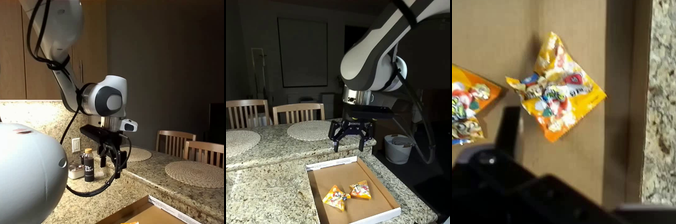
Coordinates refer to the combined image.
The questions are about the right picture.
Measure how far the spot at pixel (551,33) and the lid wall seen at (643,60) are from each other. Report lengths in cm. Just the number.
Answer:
10.9
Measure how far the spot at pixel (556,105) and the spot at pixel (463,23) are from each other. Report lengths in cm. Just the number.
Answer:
13.9
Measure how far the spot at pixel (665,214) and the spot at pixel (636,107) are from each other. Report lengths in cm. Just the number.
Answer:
38.7
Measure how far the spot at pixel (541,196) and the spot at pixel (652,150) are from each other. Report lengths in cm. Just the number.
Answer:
45.6
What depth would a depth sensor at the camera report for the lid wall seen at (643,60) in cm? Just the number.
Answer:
44.3
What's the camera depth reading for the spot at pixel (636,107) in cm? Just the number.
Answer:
47.9
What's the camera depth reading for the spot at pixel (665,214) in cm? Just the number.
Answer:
9.8
